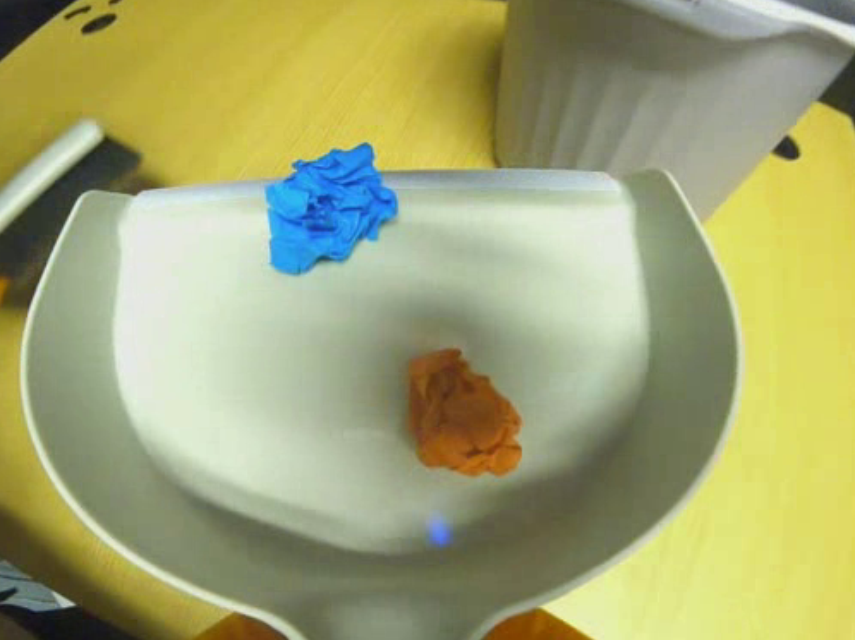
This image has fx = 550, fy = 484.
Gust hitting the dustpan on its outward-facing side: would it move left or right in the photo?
Right.

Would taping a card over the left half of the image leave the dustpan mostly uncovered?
No.

